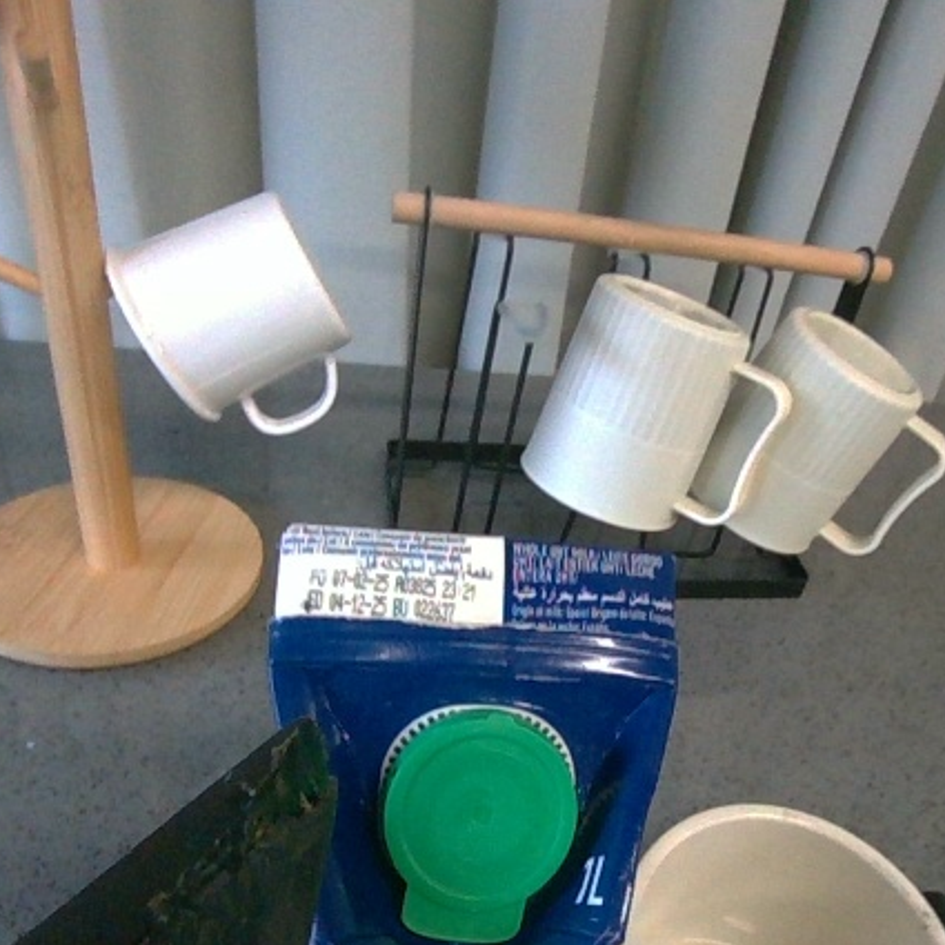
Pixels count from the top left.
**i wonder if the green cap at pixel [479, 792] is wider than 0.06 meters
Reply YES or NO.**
NO

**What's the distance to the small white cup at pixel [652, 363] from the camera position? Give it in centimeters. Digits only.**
37.5

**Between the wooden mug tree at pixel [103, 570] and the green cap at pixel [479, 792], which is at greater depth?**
wooden mug tree

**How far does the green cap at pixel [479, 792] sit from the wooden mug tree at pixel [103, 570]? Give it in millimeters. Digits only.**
326

